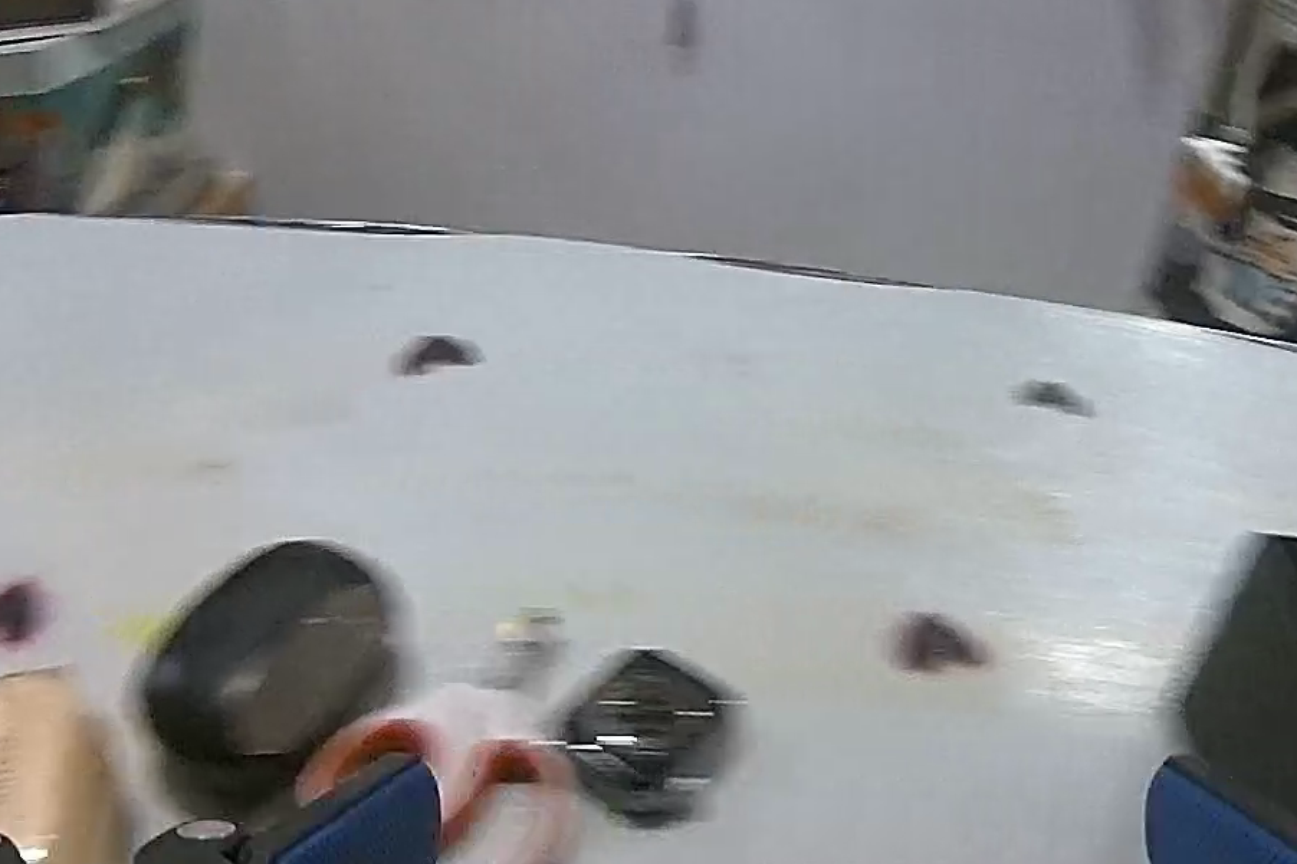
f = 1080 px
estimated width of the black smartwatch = 41 mm.
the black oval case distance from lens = 231 mm.
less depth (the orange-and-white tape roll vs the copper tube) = The copper tube.
